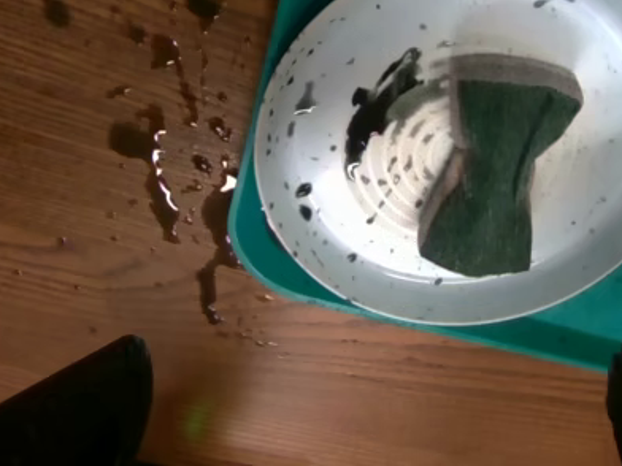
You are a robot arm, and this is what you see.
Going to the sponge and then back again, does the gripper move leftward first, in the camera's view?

no

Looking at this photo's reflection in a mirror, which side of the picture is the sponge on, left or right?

left

